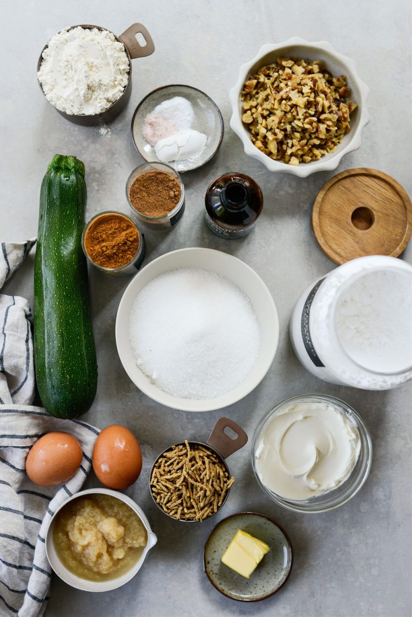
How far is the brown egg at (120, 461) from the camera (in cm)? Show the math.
Edges: (118, 425), (118, 490)
Real span ≈ 5.5 cm
Span in pixels = 490 - 425 = 65 px
Focal length ≈ 740 px
Distance from the camera = focal length × real span / span in pixels = 740 × 5.5 / 65 = 62.6 cm
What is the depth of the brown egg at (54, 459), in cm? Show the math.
Edges: (25, 459), (82, 459)
Real span ≈ 4.8 cm
Span in pixels = 82 - 25 = 57 px
Distance from the camera = focal length × real span / span in pixels = 740 × 4.8 / 57 = 62.3 cm
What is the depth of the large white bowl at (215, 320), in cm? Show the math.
Edges: (197, 248), (197, 412)
Real span ≈ 14.1 cm
Span in pixels = 412 - 248 = 164 px
Distance from the camera = focal length × real span / span in pixels = 740 × 14.1 / 164 = 63.6 cm
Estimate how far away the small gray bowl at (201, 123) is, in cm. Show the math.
Edges: (131, 128), (224, 128)
Real span ≈ 8.4 cm
Span in pixels = 224 - 131 = 93 px
Distance from the camera = focal length × real span / span in pixels = 740 × 8.4 / 93 = 66.8 cm
